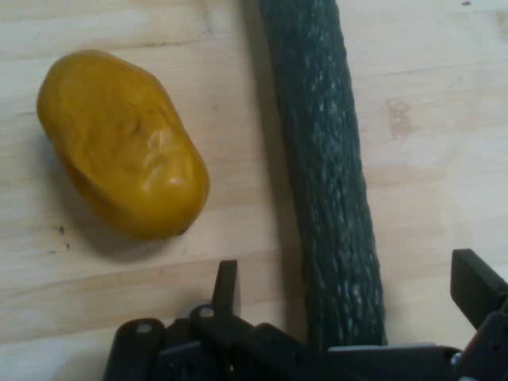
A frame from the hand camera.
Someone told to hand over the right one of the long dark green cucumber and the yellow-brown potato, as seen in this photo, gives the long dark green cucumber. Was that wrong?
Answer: no
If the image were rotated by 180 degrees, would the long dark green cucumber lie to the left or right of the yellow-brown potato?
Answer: left
